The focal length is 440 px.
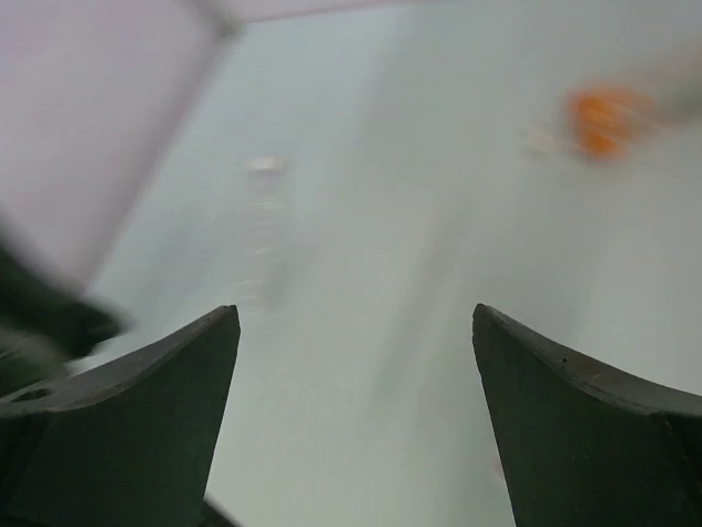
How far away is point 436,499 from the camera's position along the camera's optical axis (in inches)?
13.94

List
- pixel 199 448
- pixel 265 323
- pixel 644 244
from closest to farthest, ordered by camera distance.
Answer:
pixel 199 448, pixel 644 244, pixel 265 323

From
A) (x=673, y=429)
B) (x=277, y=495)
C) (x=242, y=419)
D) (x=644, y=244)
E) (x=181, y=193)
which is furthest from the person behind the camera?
(x=181, y=193)

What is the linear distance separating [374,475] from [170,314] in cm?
36.9

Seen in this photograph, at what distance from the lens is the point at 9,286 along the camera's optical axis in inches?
9.50

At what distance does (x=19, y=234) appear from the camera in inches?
27.29

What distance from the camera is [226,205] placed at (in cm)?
64.0

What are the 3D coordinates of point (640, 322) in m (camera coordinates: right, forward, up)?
(0.228, 0.334, -0.046)

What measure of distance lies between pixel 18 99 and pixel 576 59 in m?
0.767

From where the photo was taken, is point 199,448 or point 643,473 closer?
point 643,473

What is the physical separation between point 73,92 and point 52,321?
0.636m

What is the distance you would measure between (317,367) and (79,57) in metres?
0.649

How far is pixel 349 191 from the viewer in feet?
1.757

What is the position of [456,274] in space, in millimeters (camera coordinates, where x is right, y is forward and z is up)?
(104, 425, -11)

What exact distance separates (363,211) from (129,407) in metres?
0.445

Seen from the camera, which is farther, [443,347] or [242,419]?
[242,419]

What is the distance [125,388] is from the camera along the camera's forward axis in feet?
0.263

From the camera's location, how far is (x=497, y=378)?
0.123 m

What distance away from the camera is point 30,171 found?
68.7cm

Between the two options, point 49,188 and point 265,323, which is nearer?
point 265,323

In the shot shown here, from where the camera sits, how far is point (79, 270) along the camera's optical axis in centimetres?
77.5

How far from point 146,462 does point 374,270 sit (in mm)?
393

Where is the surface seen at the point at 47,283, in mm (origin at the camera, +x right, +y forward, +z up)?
(-179, 255, -12)
